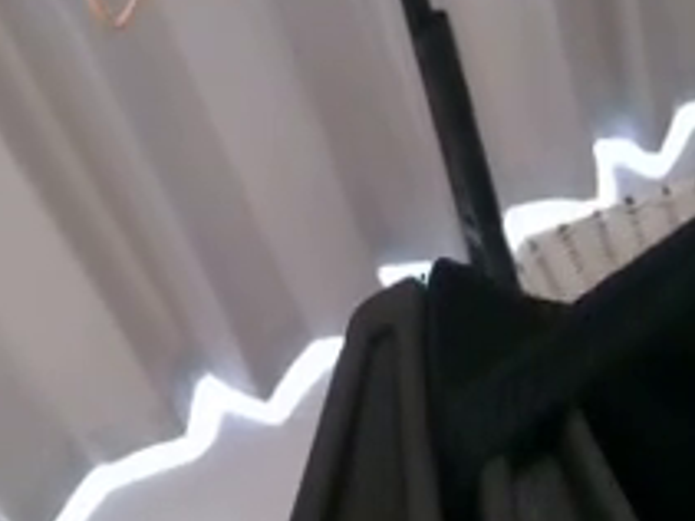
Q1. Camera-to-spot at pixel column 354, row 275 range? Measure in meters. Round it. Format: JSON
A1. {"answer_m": 1.6}

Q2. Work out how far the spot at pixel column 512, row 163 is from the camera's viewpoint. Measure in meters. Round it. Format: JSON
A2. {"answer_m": 1.6}

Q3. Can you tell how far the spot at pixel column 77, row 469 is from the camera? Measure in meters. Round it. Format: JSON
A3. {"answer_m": 1.5}

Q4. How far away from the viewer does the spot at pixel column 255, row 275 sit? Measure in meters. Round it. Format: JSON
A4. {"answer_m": 1.5}

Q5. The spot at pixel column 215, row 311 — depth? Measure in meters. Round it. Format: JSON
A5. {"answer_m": 1.5}

